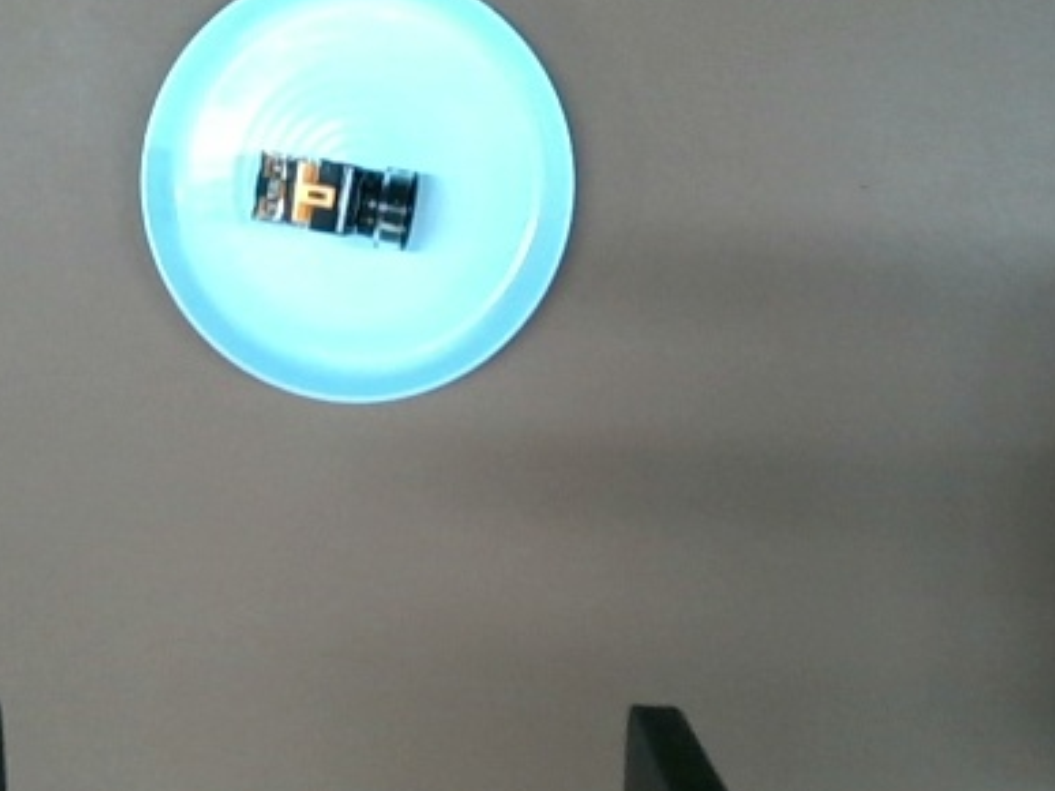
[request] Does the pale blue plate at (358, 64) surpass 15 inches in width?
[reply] Nope.
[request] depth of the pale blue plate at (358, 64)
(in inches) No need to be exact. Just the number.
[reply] 18
